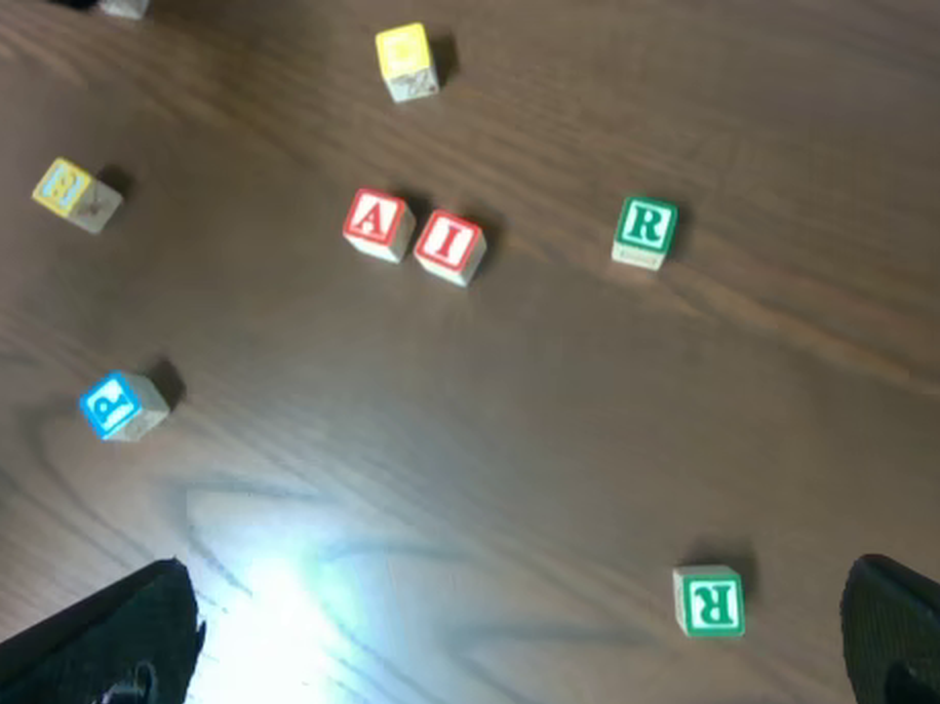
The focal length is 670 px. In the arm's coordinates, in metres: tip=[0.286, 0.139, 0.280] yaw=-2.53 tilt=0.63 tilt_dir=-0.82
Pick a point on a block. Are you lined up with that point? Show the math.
Block: at (85, 202)
Spot straight below the gripper: (559, 524)
Gap right in the picture ≈ -0.293 m
Gap up in the picture ≈ 0.192 m
Picture right, in the arm's axes = (cos(yaw), sin(yaw)) = (cos(-2.53), sin(-2.53)) = (-0.819, -0.574)
Picture up, in the arm's axes = (-sin(yaw), cos(yaw)) = (0.574, -0.819)
Move = gap right × picture right + gap up × picture up = -0.293 × (-0.819, -0.574) + 0.192 × (0.574, -0.819) = (0.350, 0.011) m
New position = tip + move = (0.286, 0.139) + (0.350, 0.011) = (0.636, 0.150) m
Distance to move = √(0.350² + 0.011²) = 0.350 m
Lined up (within 0.02 m)? 0.350 ≥ 0.02, so no
